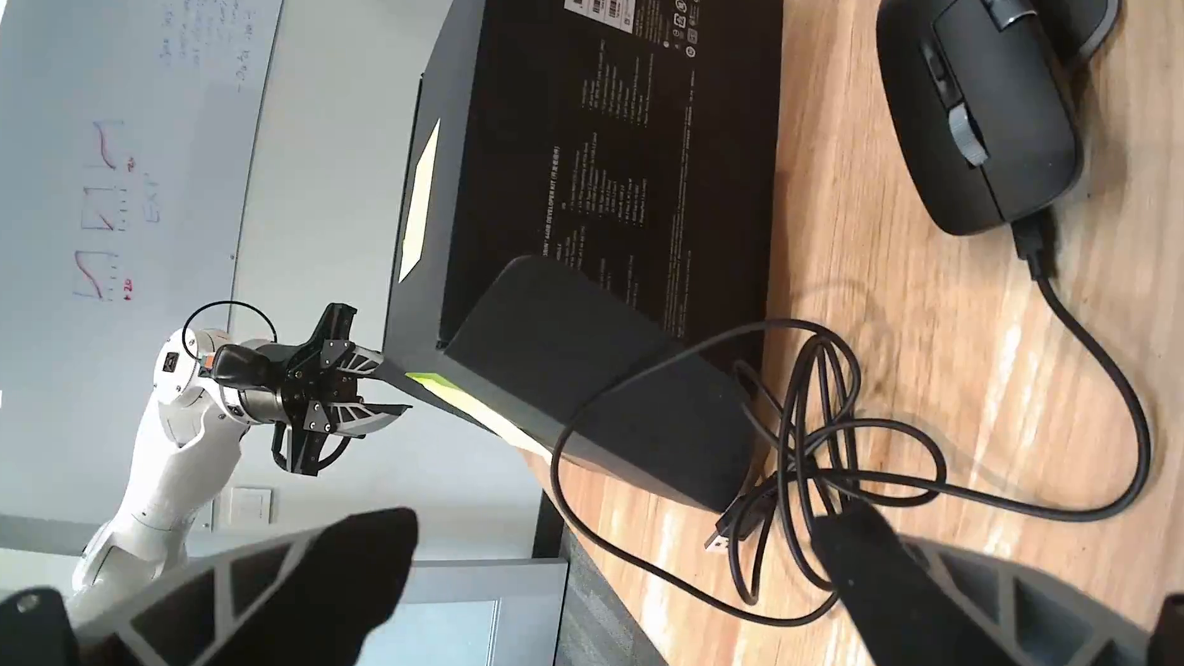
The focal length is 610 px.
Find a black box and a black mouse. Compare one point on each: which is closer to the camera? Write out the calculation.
Black box: pixel (598, 95), depth ≈ 26.1 cm
Black mouse: pixel (997, 3), depth ≈ 15.5 cm
Comparison: 15.5 < 26.1
Closer to the camera: black mouse
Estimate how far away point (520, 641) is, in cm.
229.5
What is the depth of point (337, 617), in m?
0.084
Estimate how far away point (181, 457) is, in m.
0.550
